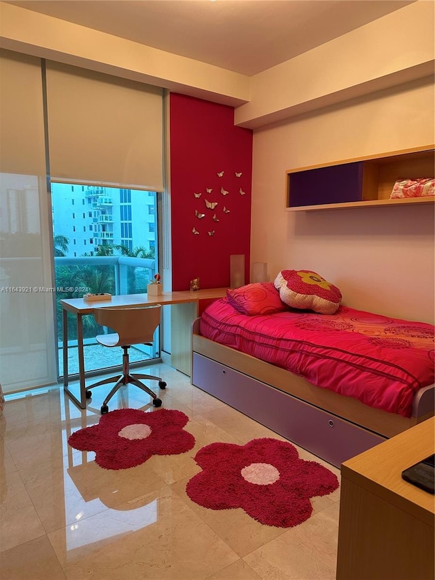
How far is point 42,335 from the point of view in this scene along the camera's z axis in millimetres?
3461

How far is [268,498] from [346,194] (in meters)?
2.37

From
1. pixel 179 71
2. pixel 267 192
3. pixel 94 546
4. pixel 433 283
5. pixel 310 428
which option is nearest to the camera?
pixel 94 546

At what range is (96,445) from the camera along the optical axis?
2.55 metres

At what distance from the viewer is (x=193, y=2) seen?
271 centimetres

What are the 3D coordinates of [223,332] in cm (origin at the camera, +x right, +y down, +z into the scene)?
(5, 35, 328)

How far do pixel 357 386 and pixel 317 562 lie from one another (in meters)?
0.87

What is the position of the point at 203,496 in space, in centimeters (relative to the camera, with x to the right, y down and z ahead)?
(-7, 108, 207)

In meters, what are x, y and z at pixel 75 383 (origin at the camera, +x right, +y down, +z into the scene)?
(-1.29, 0.85, 3.62)

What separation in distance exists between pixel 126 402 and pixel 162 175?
7.25 feet

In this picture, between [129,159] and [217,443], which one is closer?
[217,443]

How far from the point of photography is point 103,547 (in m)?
1.74

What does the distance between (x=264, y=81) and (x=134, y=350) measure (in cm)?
303

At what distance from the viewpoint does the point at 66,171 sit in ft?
11.1

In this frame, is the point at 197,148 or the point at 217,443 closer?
the point at 217,443

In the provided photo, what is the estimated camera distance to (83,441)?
2.61m

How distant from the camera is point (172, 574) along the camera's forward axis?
5.29ft

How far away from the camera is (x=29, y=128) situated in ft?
10.5

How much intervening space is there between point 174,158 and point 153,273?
3.89 ft

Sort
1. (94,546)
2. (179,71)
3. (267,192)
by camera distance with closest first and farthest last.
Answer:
(94,546), (179,71), (267,192)

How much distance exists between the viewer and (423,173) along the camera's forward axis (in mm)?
2982

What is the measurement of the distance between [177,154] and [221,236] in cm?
97

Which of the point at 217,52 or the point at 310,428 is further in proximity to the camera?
the point at 217,52
